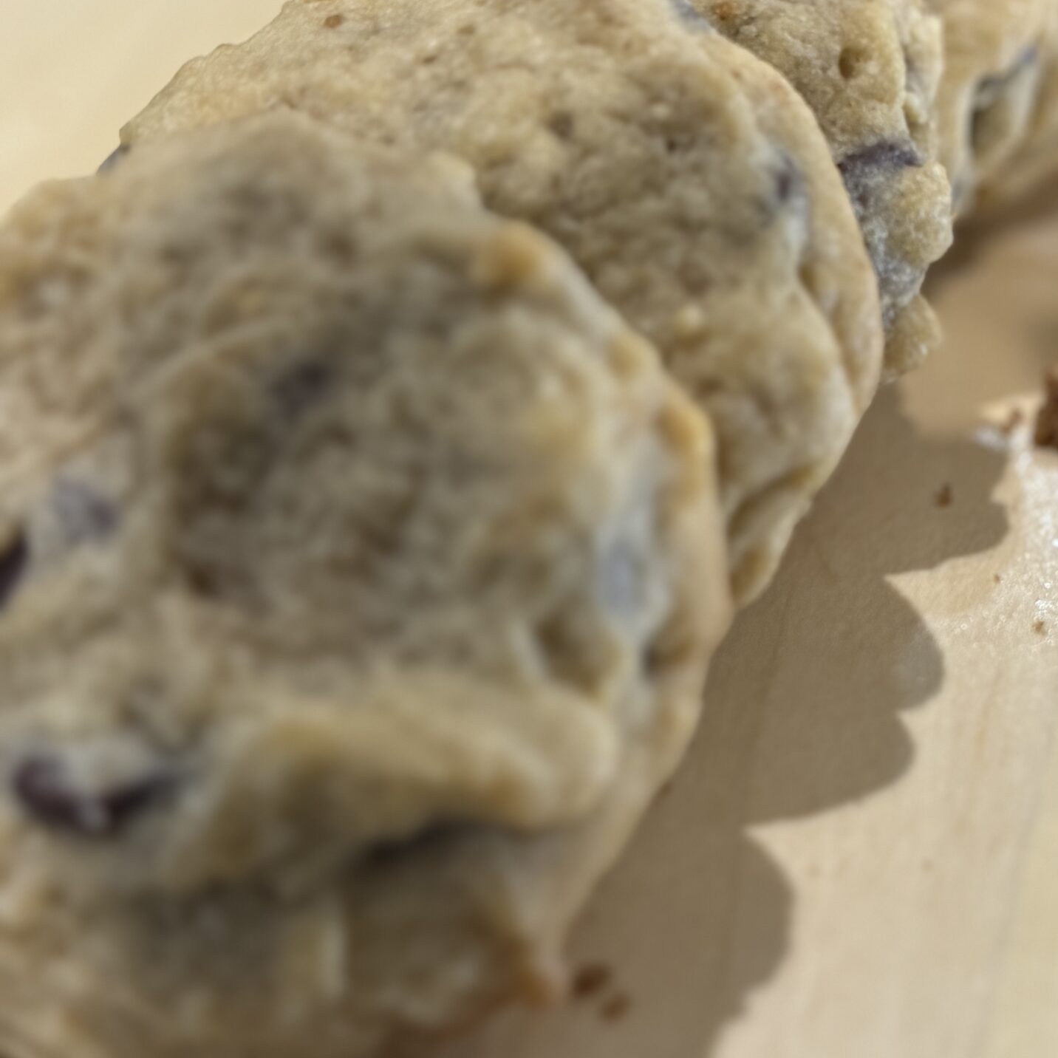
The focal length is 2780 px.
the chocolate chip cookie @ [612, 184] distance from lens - 22 cm
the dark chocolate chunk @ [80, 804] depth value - 20 cm
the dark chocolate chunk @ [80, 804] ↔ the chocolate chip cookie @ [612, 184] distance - 6 cm
